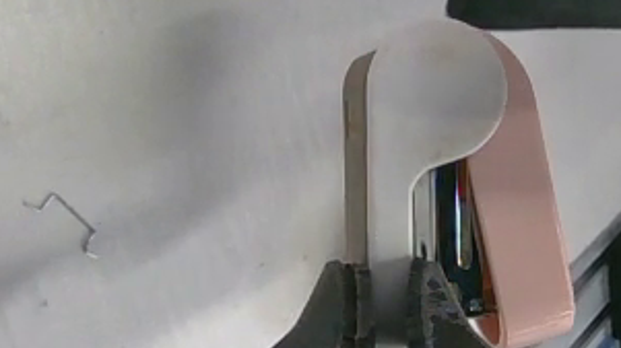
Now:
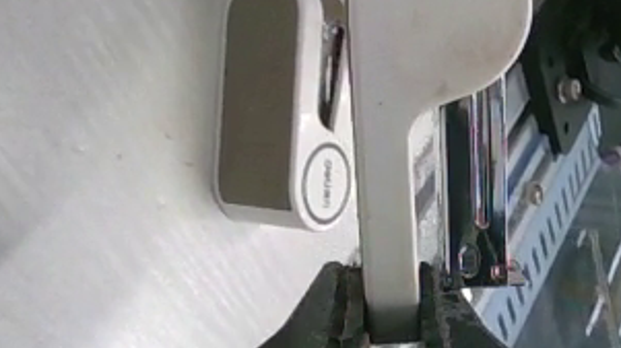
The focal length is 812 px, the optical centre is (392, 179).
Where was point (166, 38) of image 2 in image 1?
[325, 169]
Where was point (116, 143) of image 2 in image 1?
[264, 251]
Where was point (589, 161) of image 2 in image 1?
out of view
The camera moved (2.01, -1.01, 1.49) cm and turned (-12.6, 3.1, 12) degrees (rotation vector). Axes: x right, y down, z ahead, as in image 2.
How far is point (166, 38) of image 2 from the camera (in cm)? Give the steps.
In image 1: (325, 169)
Lens distortion: small
Without the rotation = (325, 169) rotated by (12.6, -3.1, -12) degrees = (259, 7)
Parallax in x = 259 - 166 = 93 px
Pixels from centre = 259 - 392 = -133 px
Depth = (focal length × move right - pixels from centre × move ahead) / parallax = (812 × 2.01 - (-133) × 1.49) / 93 = (1632.12 - (-198.17)) / 93 = 1830.29 / 93 = 19.7 cm
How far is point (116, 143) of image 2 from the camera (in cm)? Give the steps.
In image 1: (264, 251)
Lens distortion: small
Without the rotation = (264, 251) rotated by (12.6, -3.1, -12) degrees = (218, 103)
Parallax in x = 218 - 116 = 102 px
Pixels from centre = 218 - 392 = -174 px
Depth = (focal length × move right - pixels from centre × move ahead) / parallax = (812 × 2.01 - (-174) × 1.49) / 102 = (1632.12 - (-259.26)) / 102 = 1891.38 / 102 = 18.5 cm
